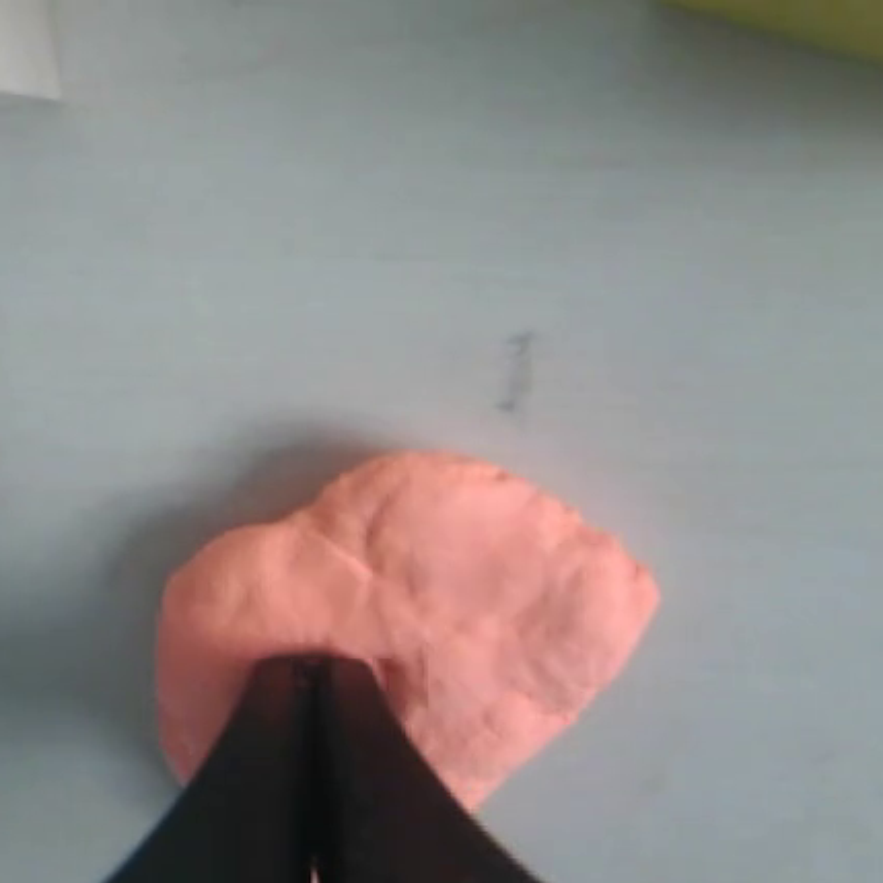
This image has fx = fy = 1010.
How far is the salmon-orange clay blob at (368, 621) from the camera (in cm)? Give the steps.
Physical span ≈ 5.6 cm
Endpoints: (163, 602), (632, 646)
Span in pixels = √((632 − 163)² + (646 − 602)²) = 471 px
Distance from the camera = focal length × physical span / span in pixels = 1010 × 5.6 / 471 = 12.0 cm
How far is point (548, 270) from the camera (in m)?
0.117
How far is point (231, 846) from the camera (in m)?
0.077
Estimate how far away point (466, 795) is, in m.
0.125
